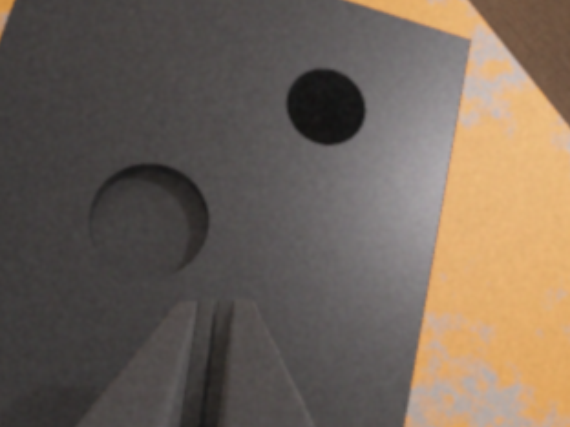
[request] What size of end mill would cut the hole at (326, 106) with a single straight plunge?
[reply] 0.8 inches
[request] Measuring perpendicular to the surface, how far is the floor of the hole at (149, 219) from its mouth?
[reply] 0.3 inches
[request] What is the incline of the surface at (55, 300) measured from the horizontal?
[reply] 0°
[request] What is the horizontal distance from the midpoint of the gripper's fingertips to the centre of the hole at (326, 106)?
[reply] 2.4 inches
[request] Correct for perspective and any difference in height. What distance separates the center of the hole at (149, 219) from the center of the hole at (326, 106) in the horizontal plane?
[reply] 2.0 inches
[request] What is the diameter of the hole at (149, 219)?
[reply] 1.1 inches
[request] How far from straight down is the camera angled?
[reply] 16°
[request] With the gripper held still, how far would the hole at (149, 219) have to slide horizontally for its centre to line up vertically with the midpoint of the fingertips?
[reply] 1.1 inches
